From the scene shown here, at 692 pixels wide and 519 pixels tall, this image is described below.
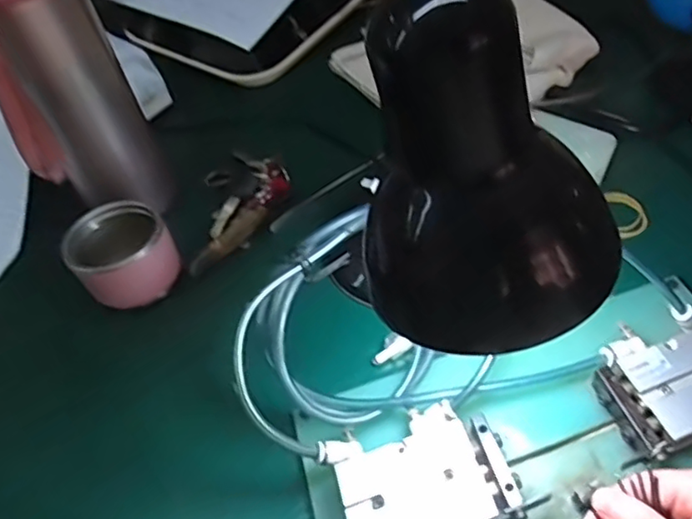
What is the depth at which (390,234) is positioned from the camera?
9.54 inches

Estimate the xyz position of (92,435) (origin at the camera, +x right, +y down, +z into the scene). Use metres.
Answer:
(-0.195, 0.136, 0.503)

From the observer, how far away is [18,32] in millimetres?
404

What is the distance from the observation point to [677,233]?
1.483 feet

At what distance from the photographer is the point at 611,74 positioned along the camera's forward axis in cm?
58.0

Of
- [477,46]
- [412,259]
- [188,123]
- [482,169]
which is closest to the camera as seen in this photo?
[477,46]

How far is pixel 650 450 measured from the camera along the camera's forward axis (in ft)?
1.024

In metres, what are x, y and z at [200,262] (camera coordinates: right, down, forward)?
(-0.109, 0.001, 0.476)

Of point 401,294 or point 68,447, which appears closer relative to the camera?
point 401,294

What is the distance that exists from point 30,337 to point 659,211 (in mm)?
513

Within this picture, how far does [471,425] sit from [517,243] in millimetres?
149

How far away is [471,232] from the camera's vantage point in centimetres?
22.2

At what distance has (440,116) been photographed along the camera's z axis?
0.202 metres

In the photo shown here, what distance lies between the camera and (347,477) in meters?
0.333

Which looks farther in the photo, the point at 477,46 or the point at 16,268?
the point at 16,268

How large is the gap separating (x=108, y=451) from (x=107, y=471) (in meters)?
0.015

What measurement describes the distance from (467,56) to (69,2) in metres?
0.337

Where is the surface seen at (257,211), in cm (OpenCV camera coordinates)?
(-6.9, -4.1, 49.4)

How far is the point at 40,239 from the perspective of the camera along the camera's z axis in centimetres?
52.7

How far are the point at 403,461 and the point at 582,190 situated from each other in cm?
18.4

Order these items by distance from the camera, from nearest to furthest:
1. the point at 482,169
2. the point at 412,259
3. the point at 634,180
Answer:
the point at 482,169
the point at 412,259
the point at 634,180

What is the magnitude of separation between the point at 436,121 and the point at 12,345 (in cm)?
42.3

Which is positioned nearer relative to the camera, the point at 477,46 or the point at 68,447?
the point at 477,46
